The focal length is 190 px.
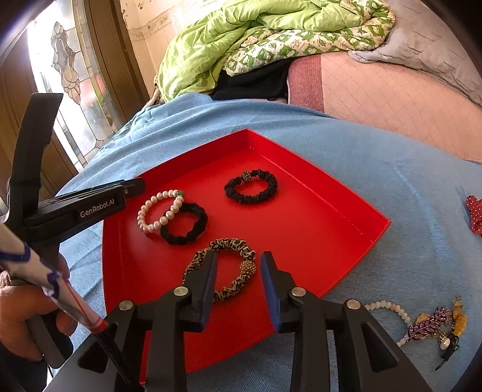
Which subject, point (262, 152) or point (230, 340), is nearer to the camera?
point (230, 340)

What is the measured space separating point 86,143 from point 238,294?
99.9 cm

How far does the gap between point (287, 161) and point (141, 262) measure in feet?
0.668

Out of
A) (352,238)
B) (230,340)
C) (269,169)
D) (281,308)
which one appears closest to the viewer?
(281,308)

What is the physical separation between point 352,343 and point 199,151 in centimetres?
26.3

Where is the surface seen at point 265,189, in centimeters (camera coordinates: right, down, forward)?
(3.1, -2.0, 20.4)

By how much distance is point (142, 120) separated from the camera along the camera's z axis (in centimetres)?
51.4

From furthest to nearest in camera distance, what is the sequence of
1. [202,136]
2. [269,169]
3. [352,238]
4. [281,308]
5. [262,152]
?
[202,136] → [262,152] → [269,169] → [352,238] → [281,308]

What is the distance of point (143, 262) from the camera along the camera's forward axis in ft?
0.550

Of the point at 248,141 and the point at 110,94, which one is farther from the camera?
the point at 110,94

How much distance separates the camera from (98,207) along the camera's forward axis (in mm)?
95

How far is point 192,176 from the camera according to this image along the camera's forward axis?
10.08 inches

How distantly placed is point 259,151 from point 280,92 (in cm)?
33.2

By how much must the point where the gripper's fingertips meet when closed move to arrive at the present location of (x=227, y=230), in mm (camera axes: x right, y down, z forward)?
(-11, -15, 52)

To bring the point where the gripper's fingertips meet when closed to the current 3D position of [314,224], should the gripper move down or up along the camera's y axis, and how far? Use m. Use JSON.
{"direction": "up", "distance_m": 0.020}

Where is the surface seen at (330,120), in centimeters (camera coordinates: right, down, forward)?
(20.6, -19.3, 33.9)

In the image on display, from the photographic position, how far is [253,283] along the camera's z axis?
0.459 feet

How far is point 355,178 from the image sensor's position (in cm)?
20.4

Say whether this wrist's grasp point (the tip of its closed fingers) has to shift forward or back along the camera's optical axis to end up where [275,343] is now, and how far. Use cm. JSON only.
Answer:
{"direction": "back", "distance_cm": 2.5}

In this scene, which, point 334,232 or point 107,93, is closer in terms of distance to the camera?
point 334,232

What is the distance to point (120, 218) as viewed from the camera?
22.0cm

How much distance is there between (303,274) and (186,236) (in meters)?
0.112

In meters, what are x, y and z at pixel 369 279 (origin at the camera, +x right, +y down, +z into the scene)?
(0.112, 0.060, 0.120)

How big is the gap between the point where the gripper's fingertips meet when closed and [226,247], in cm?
3.4

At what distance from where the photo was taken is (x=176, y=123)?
0.388 m

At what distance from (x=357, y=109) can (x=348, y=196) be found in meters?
0.346

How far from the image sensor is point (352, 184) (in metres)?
0.198
